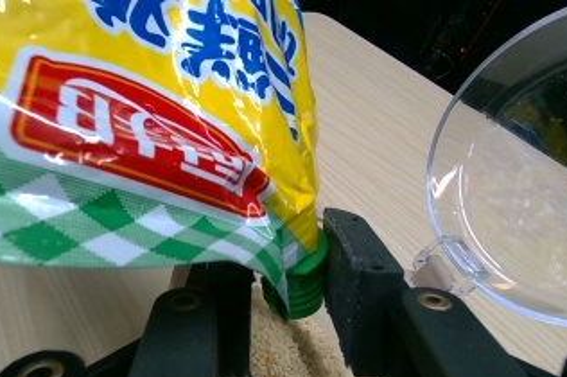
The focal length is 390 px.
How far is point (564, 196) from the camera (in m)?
0.11
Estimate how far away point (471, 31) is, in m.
1.72
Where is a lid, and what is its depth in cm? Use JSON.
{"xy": [530, 167], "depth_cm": 11.9}
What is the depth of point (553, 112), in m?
0.11
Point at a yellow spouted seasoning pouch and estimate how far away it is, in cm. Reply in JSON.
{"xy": [94, 139], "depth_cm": 4.9}
